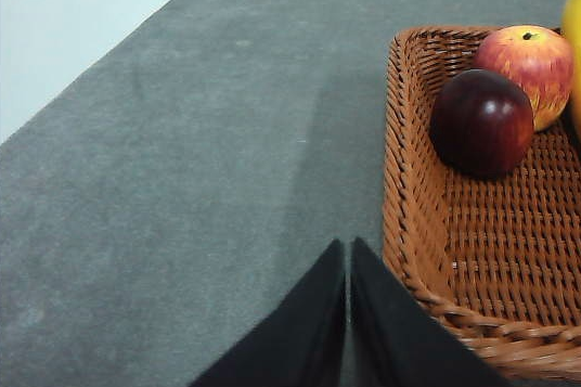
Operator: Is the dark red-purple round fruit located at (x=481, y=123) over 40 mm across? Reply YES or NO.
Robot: YES
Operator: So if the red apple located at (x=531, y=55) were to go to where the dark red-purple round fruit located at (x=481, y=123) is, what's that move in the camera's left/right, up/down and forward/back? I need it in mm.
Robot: left 42, down 45 and back 36
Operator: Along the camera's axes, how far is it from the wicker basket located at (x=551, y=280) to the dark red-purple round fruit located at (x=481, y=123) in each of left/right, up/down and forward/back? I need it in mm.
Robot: left 24, up 81 and forward 40
